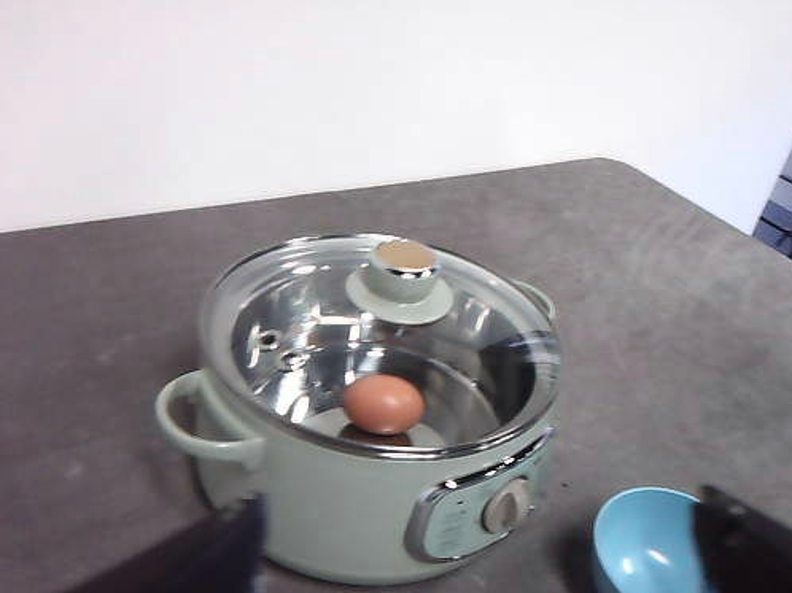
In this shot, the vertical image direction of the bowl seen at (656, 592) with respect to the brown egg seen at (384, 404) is down.
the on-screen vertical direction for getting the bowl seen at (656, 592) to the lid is up
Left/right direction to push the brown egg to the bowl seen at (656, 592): right.
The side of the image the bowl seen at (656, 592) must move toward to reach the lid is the left.
